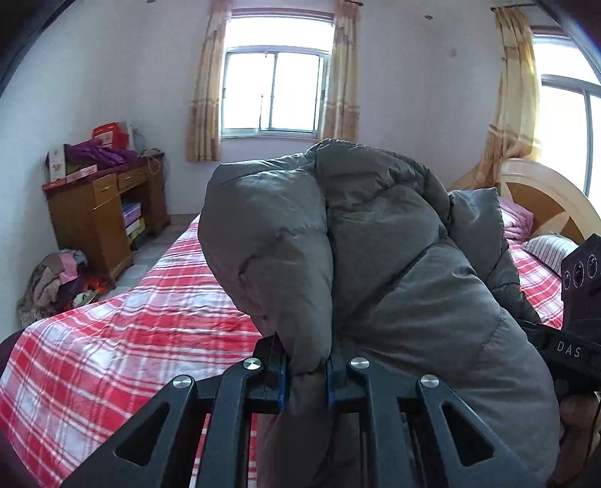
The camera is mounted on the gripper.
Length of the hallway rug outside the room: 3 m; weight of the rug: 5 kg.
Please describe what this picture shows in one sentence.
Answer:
A gripper holds up a bulky grey padded item in a bedroom with a plaid-covered bed, a desk against the wall and bright curtained windows.
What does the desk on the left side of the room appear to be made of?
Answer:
The desk appears to be made of wood.
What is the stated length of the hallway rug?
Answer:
3 m
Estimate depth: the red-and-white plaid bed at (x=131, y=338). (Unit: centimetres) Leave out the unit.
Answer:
27.6
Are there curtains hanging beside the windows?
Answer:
Yes, curtains hang beside the windows.
